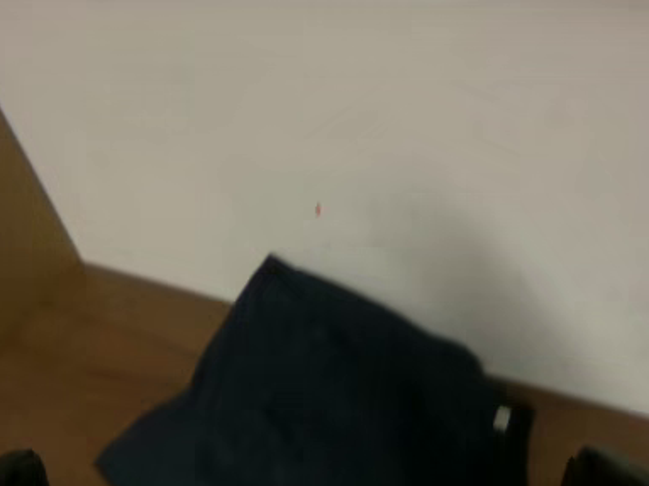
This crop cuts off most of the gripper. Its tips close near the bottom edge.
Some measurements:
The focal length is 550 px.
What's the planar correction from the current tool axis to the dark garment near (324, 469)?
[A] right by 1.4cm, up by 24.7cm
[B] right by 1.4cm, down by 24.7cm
[B]
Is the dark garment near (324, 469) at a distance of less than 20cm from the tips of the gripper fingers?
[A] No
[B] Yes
[A]
